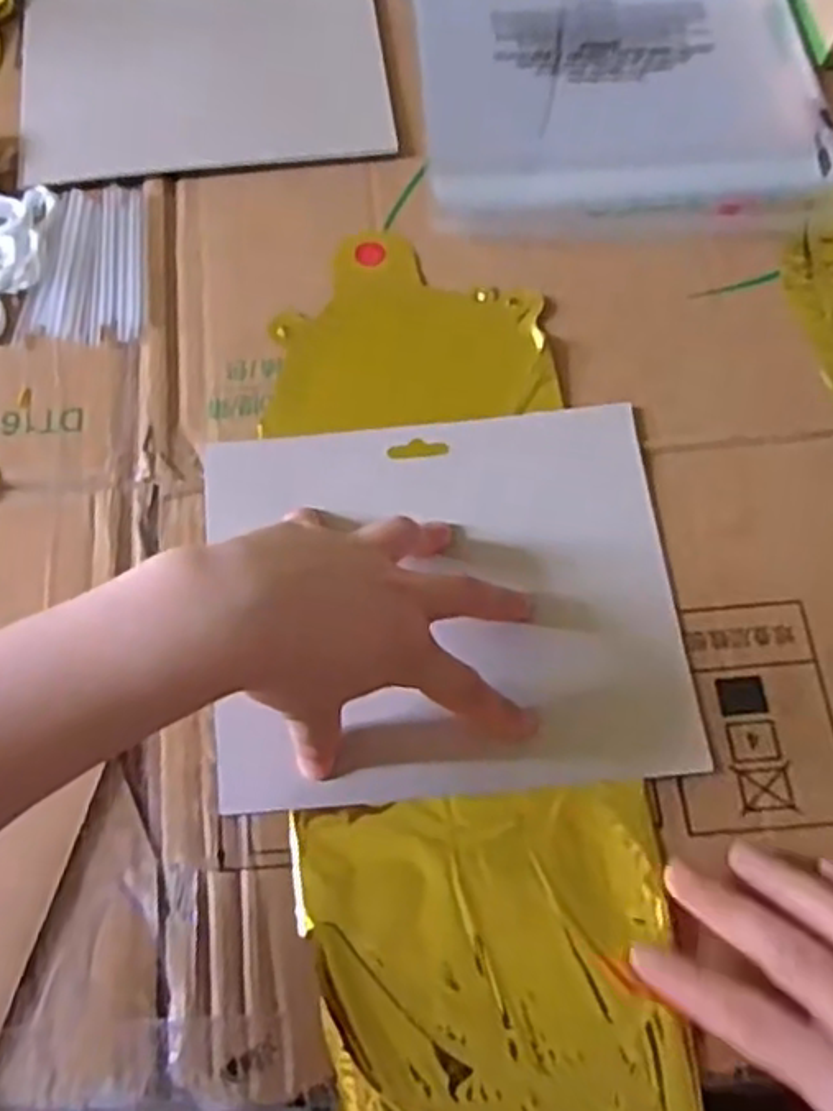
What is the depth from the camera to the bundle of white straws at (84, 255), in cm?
48.8
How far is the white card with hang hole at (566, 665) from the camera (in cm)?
41.9
